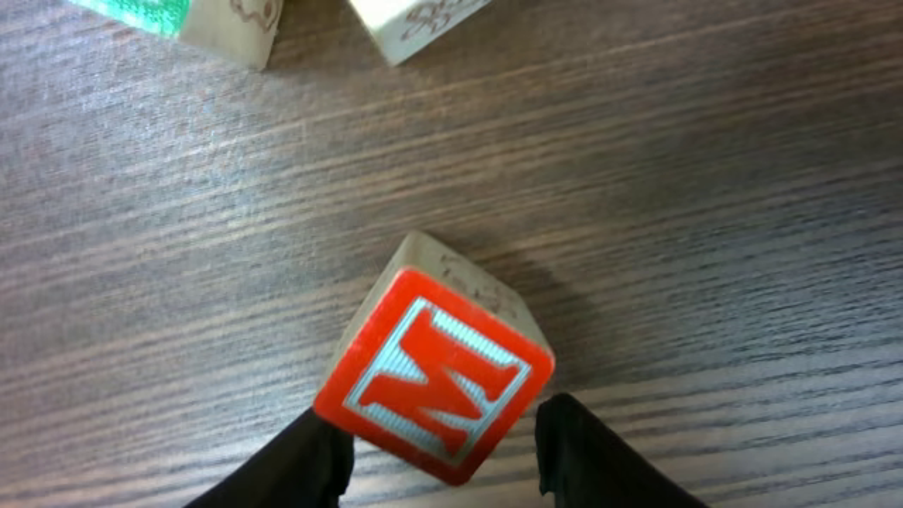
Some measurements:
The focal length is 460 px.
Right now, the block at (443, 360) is 3cm from the gripper tips.
